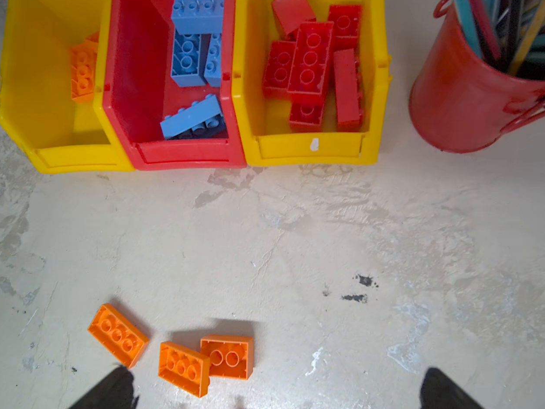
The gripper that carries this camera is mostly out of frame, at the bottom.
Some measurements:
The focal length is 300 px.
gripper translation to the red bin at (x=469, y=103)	right by 13.8 cm, up by 6.5 cm and forward by 15.7 cm
